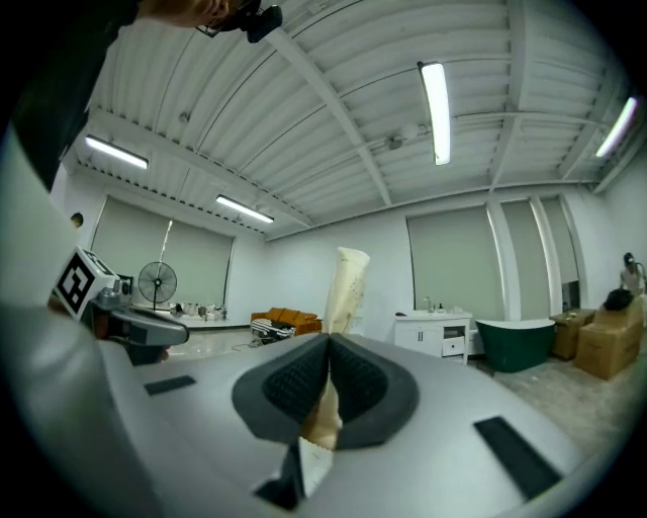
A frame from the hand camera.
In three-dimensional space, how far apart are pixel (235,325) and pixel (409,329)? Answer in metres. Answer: Roughly 4.31 m in a straight line.
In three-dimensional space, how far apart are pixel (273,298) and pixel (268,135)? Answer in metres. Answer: Roughly 3.93 m in a straight line.
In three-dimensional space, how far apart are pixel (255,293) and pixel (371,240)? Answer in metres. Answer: Roughly 3.76 m in a straight line.
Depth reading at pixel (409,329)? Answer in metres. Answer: It's 1.85 m away.
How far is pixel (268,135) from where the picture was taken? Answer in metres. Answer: The camera is 1.58 m from pixel (268,135).
